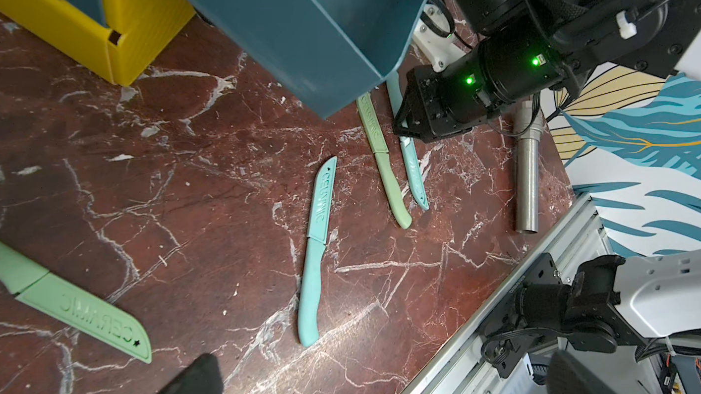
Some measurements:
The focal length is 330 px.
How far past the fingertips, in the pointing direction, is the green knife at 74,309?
The green knife at 74,309 is 0.095 m ahead.

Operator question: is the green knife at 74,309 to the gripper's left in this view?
yes

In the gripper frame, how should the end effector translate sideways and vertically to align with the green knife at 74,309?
It's 0.202 m to the left and 0.082 m down in the gripper's frame.

